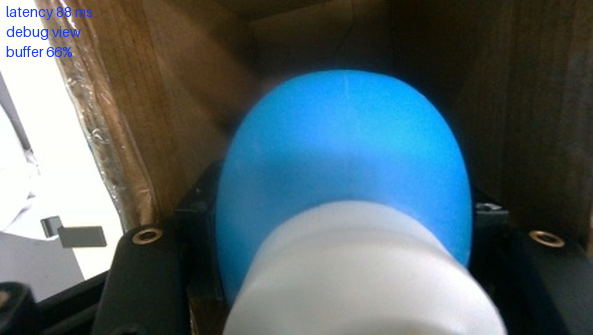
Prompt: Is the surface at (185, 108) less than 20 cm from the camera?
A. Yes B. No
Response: A

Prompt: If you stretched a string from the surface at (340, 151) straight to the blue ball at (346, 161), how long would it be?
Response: 0.3 cm

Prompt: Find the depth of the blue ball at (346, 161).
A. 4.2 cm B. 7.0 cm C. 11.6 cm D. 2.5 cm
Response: B

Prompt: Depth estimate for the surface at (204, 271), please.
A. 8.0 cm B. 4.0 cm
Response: A

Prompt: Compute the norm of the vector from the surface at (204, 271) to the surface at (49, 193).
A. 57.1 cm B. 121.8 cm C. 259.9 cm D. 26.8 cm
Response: D

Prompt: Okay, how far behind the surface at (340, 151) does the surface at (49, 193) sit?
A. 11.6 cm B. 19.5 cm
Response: B

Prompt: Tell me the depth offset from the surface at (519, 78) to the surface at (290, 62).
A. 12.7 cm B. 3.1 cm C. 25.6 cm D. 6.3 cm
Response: A

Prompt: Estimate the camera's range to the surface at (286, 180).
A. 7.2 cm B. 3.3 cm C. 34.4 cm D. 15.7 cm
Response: A

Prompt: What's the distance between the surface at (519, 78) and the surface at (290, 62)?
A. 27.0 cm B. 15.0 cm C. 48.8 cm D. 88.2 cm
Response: B

